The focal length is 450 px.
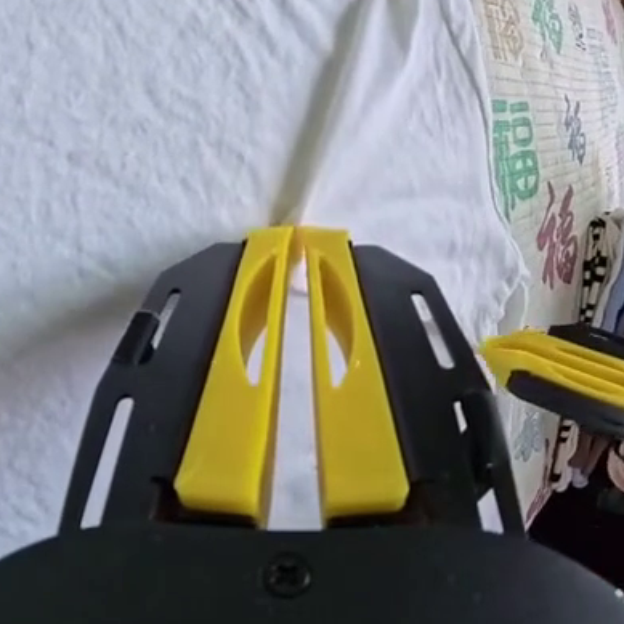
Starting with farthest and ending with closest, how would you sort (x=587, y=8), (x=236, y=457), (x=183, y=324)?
1. (x=587, y=8)
2. (x=183, y=324)
3. (x=236, y=457)

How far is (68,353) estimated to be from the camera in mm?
126

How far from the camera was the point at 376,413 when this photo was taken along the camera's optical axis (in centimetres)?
7.8

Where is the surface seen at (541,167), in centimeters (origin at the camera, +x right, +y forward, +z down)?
(20.8, 35.9, -12.2)

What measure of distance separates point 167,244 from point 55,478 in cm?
8.6

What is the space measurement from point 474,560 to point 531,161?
1.222 feet

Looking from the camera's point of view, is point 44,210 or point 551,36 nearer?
point 44,210

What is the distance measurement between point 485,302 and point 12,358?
0.253m

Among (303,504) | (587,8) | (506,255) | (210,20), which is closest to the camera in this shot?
(210,20)

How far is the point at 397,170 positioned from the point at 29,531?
0.697 ft

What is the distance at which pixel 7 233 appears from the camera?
10.8 cm

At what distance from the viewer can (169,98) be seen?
131mm

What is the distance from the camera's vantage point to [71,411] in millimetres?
129

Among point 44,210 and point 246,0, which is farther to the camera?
point 246,0

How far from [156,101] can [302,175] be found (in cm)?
6.6

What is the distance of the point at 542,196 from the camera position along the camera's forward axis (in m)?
0.369

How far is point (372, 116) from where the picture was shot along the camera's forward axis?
19.2 cm

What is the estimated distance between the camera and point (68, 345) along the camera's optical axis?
0.125m

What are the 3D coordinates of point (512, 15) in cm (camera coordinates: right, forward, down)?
(17.7, 30.5, -24.4)

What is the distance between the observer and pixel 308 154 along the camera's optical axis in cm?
17.3

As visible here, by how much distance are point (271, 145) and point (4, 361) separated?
11.9 cm

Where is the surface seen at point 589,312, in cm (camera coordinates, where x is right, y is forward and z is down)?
(33.0, 48.2, 1.2)

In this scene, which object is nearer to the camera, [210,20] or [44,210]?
[44,210]
